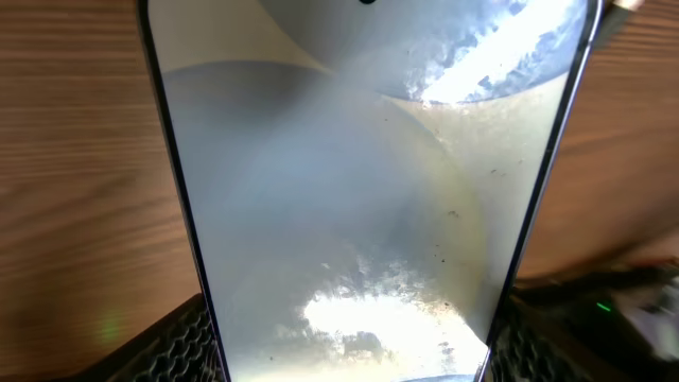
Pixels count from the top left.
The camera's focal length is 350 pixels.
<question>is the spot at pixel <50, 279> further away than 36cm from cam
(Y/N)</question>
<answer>N</answer>
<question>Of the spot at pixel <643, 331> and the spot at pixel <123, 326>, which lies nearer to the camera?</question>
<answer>spot at pixel <123, 326></answer>
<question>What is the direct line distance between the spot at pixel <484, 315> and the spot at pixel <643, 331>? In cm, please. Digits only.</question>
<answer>36.8</answer>
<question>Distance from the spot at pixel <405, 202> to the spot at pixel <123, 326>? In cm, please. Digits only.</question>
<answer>28.7</answer>
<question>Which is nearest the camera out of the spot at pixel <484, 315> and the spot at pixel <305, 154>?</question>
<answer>spot at pixel <305, 154></answer>
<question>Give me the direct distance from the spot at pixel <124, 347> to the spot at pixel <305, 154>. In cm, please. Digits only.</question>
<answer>5.1</answer>
